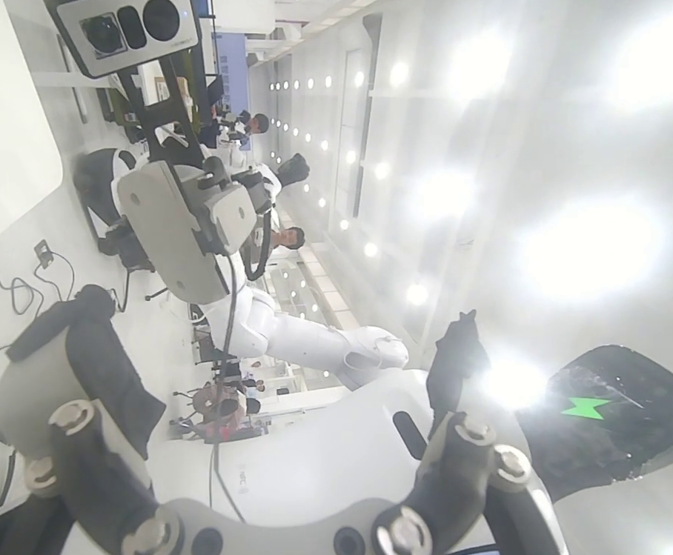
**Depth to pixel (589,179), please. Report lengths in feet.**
Around 12.5 ft

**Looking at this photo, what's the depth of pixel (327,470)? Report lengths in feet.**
Around 1.3 ft

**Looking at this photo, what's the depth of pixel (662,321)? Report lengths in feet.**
Around 11.0 ft

